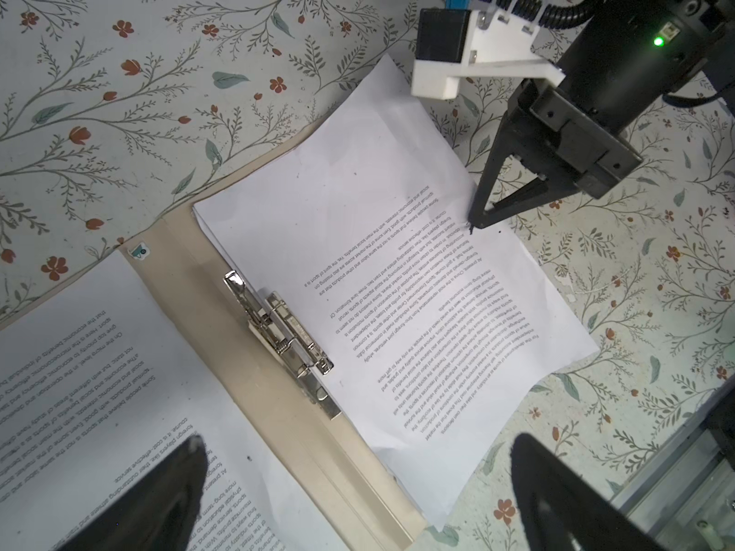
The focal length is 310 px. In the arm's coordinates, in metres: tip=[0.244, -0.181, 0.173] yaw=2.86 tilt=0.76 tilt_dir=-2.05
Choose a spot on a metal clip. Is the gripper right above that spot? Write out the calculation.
Metal clip: at (276, 326)
Where the gripper would land: (317, 403)
Gap right in the image ≈ -0.034 m
Gap up in the image ≈ 0.054 m
Image right, in the arm's axes = (cos(yaw), sin(yaw)) = (cos(2.86), sin(2.86)) = (-0.961, 0.278)
Image up, in the arm's axes = (-sin(yaw), cos(yaw)) = (-0.278, -0.961)
Move = gap right · image right + gap up · image up = -0.034 · (-0.961, 0.278) + 0.054 · (-0.278, -0.961) = (0.018, -0.061) m
Goal = tip + move = (0.244, -0.181) + (0.018, -0.061) = (0.262, -0.242) m
Length of the move = √(0.018² + (-0.061)²) = 0.064 m
Lined up (within 0.02 m)? 0.064 ≥ 0.02, so no
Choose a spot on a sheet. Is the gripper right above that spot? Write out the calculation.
Sheet: at (438, 318)
Where the gripper would land: (317, 403)
Gap right in the image ≈ 0.107 m
Gap up in the image ≈ 0.064 m
Image right, in the arm's axes = (cos(yaw), sin(yaw)) = (cos(2.86), sin(2.86)) = (-0.961, 0.278)
Image up, in the arm's axes = (-sin(yaw), cos(yaw)) = (-0.278, -0.961)
Move = gap right · image right + gap up · image up = 0.107 · (-0.961, 0.278) + 0.064 · (-0.278, -0.961) = (-0.121, -0.032) m
Goal = tip + move = (0.244, -0.181) + (-0.121, -0.032) = (0.123, -0.213) m
Length of the move = √((-0.121)² + (-0.032)²) = 0.125 m
Lined up (within 0.02 m)? 0.125 ≥ 0.02, so no
